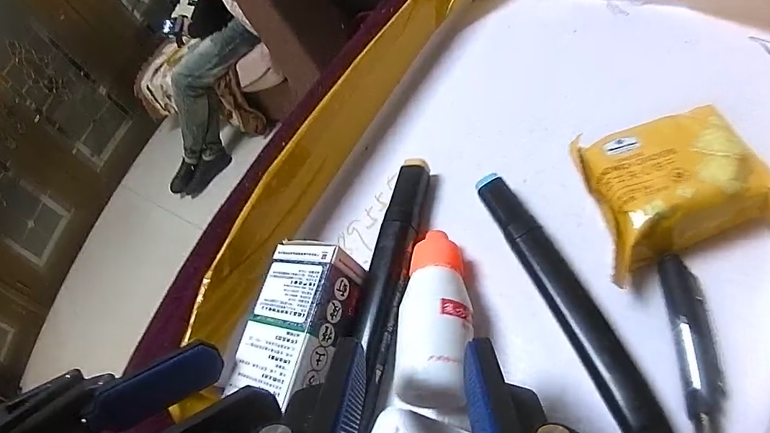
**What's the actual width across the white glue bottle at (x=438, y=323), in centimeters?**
Close to 2.5 cm.

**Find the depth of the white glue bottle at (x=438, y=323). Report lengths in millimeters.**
142 mm.

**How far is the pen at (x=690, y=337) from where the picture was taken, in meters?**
I'd estimate 0.119 m.

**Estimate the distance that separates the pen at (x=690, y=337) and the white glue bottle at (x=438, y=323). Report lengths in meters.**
Somewhere around 0.083 m.

